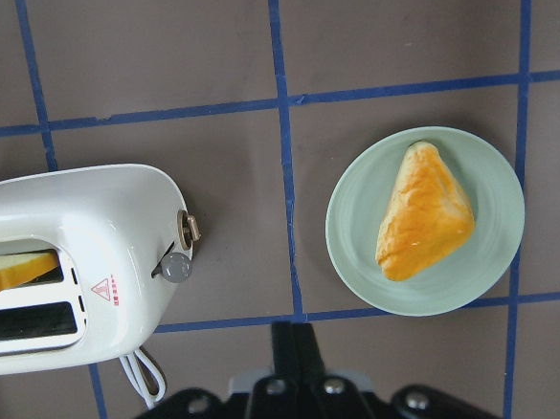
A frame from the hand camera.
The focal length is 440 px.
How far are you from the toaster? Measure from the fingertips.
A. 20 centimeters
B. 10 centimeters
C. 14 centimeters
A
